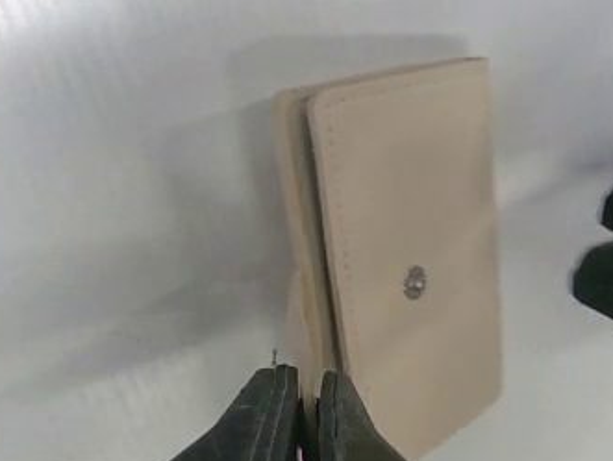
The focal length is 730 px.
Tell me: the spot at (249, 437) or the spot at (256, 156), which is nearer the camera?
The spot at (249, 437).
Tell me: the spot at (176, 178) or the spot at (241, 408), which is nearer the camera?
The spot at (241, 408).
Tell me: the spot at (610, 13) or the spot at (10, 132), which is nearer the camera?
The spot at (10, 132).
How far into the scene is the spot at (10, 339), counting from the camera?
0.189 m.
Find the real distance, not the image one, between the spot at (10, 132) and the spot at (10, 339).
0.053 m.
